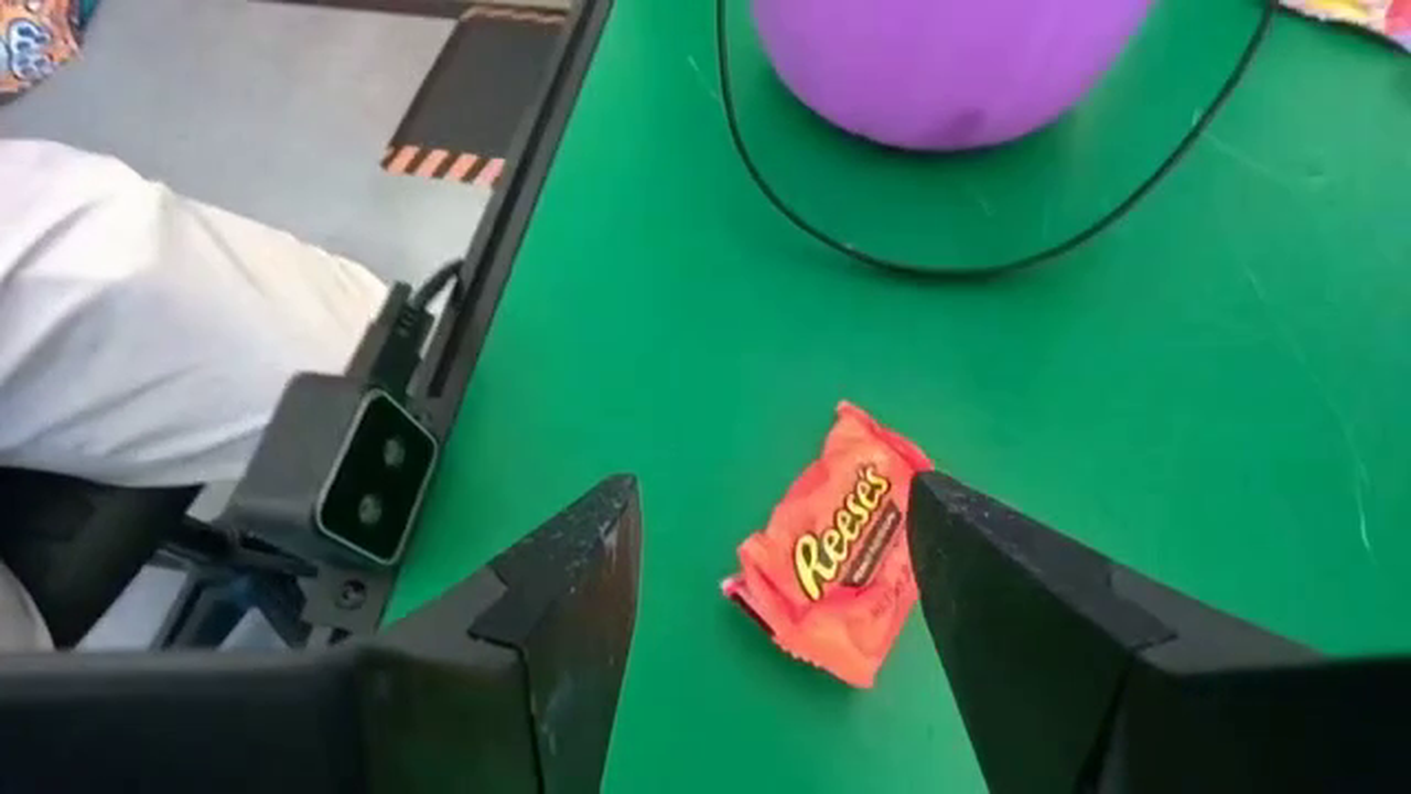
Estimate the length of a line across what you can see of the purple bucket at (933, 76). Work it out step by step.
Actual size ~ 11.6 cm
Edge pixels: (781, 74), (1099, 74)
Size in pixels = 1099 - 781 = 318 px
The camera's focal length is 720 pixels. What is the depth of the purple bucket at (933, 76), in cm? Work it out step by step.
Depth = focal length * actual size / size in pixels = 720 * 11.6 / 318 = 26.3 cm
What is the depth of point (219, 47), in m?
1.60
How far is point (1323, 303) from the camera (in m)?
0.26
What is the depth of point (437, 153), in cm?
142.2
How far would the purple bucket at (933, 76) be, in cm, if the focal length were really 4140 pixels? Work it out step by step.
Depth = focal length * actual size / size in pixels = 4140 * 11.6 / 318 = 151.0 cm
